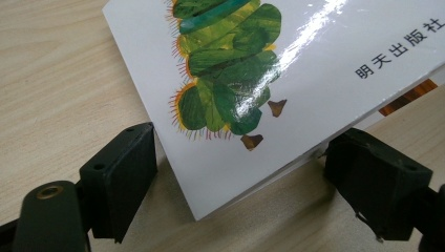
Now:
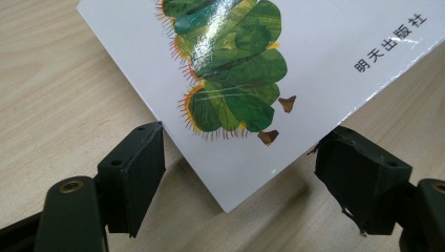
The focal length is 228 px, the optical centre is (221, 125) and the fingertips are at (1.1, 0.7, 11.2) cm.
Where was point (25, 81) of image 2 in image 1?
[42, 56]
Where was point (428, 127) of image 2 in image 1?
out of view
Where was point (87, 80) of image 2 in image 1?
[97, 62]
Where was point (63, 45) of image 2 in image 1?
[83, 27]
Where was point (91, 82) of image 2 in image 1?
[101, 65]
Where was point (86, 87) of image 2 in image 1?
[95, 69]
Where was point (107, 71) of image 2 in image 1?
[117, 57]
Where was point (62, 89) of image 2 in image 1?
[72, 68]
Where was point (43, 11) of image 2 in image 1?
out of view
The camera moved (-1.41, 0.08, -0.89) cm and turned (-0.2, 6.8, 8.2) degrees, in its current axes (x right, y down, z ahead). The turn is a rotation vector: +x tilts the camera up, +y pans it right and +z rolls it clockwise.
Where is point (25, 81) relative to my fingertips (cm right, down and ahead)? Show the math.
Match in image 1: (42, 56)
Lens distortion: small
Without the rotation = (42, 56) rotated by (0.2, -6.8, -8.2) degrees = (-16, 79)
Shift in x = -16 - 25 = -41 px
Pixels from centre = -16 - 221 = -237 px
Depth = (focal length * move right - pixels from centre * move ahead) / shift = (228 * (-1.41) - (-237) * (-0.89)) / (-41) = (-321.48 - 210.93) / (-41) = -532.41 / (-41) = 13.0 cm
Right of the camera = (x - centre x) * depth / focal length = (25 - 221) * 13.0 / 228 = -11.2 cm
Down from the camera = (y - centre y) * depth / focal length = (81 - 125) * 13.0 / 228 = -2.5 cm
Offset = (right, down, depth) - fingertips = (-11.2, -2.5, 13.0) - (1.1, 0.7, 11.2) = (-12.3, -3.2, 1.8) cm
Between the fingers? no
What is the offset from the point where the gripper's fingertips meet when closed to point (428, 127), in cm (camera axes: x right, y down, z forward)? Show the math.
Match in image 1: out of view, so can't triangulate
Estimated depth ~ 12.8 cm
Right of the camera ~ 11.8 cm
Down from the camera ~ 0.1 cm
Offset = (right, down, depth) - fingertips = (11.8, 0.1, 12.8) - (1.1, 0.7, 11.2) = (10.7, -0.6, 1.6) cm
Between the fingers? no
